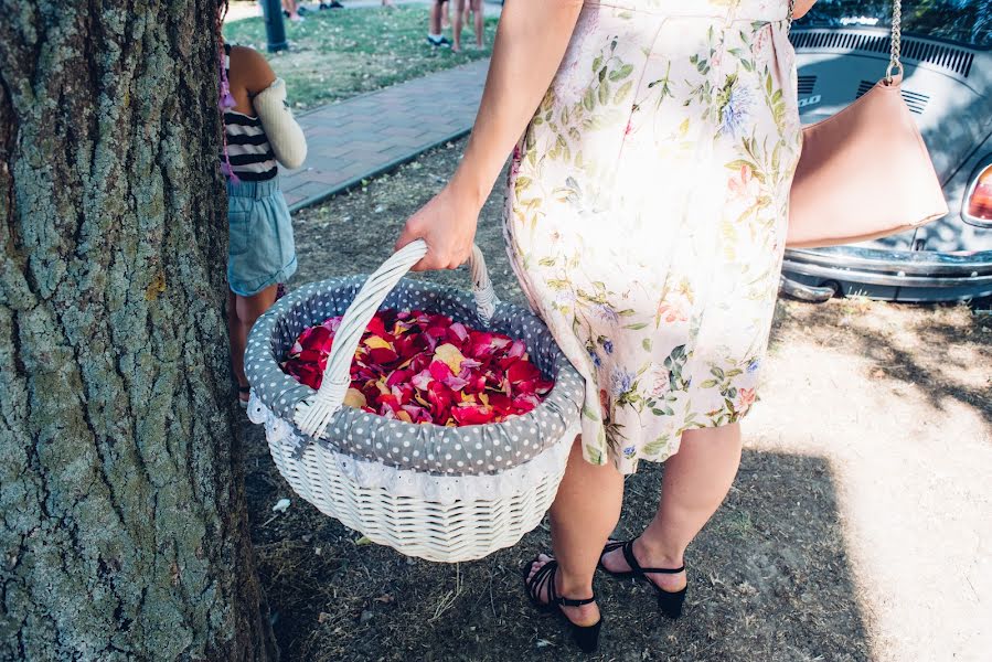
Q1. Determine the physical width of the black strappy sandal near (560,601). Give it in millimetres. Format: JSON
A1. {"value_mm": 77}

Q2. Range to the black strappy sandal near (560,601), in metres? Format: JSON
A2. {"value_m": 1.375}

